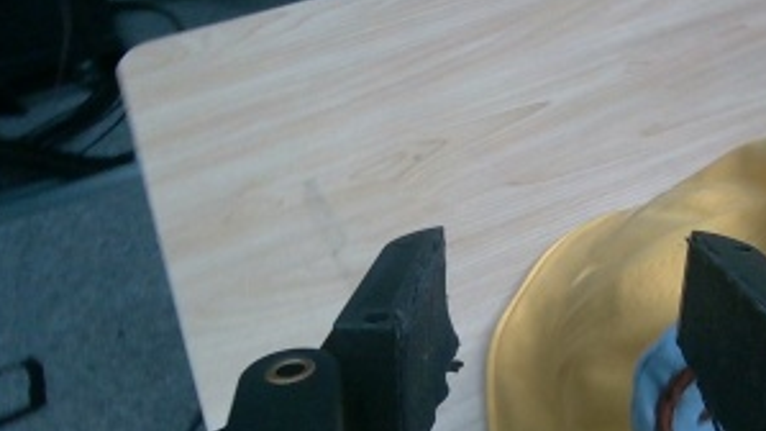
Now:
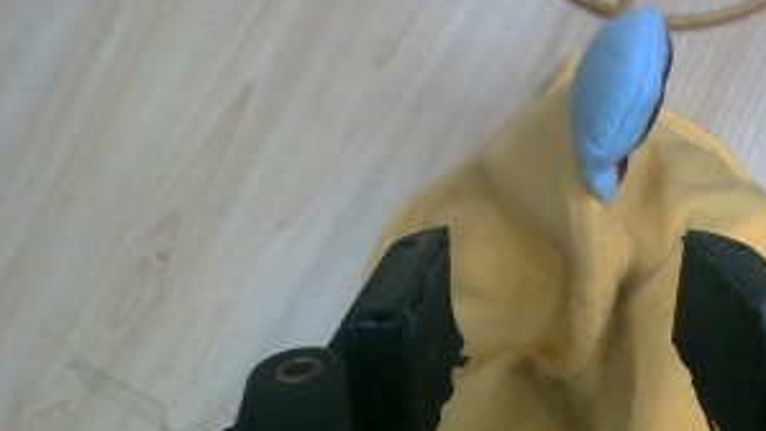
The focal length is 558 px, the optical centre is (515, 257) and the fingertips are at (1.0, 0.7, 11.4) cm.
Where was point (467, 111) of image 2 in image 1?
[690, 183]
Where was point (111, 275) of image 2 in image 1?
[375, 150]
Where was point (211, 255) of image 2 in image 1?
[451, 174]
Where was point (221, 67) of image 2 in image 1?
[533, 86]
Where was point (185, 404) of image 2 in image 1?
[361, 247]
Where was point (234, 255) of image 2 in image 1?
[467, 182]
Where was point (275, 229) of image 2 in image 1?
[508, 183]
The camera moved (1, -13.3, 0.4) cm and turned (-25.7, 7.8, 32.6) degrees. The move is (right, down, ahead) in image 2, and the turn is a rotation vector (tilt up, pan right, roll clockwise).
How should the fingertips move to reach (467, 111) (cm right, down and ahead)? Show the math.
Same point in image 1: (690, 183)
Lens distortion: small
Without the rotation = (690, 183) rotated by (25.7, -7.8, -32.6) degrees = (483, -172)
Disparity in y = -172 - 111 = -283 px
Pixels from centre = -172 - 257 = -429 px
Depth = (focal length * move down - pixels from centre * move ahead) / disparity = (558 * (-13.3) - (-429) * 0.4) / (-283) = (-7421.4 - (-171.6)) / (-283) = -7249.8 / (-283) = 25.6 cm
Right of the camera = (x - centre x) * depth / focal length = (467 - 515) * 25.6 / 558 = -2.2 cm
Down from the camera = (y - centre y) * depth / focal length = (111 - 257) * 25.6 / 558 = -6.7 cm
Offset = (right, down, depth) - fingertips = (-2.2, -6.7, 25.6) - (1.0, 0.7, 11.4) = (-3.2, -7.4, 14.2) cm
Between the fingers? no
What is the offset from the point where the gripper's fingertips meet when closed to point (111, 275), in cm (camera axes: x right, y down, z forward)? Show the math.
Same point in image 1: (375, 150)
Lens distortion: small
Without the rotation = (375, 150) rotated by (25.7, -7.8, -32.6) degrees = (136, -4)
Disparity in y = -4 - 275 = -279 px
Pixels from centre = -4 - 257 = -261 px
Depth = (focal length * move down - pixels from centre * move ahead) / disparity = (558 * (-13.3) - (-261) * 0.4) / (-279) = (-7421.4 - (-104.4)) / (-279) = -7317 / (-279) = 26.2 cm
Right of the camera ≈ -19.2 cm
Down from the camera ≈ 0.9 cm
Offset = (right, down, depth) - fingertips = (-19.2, 0.9, 26.2) - (1.0, 0.7, 11.4) = (-20.2, 0.2, 14.8) cm
Between the fingers? no
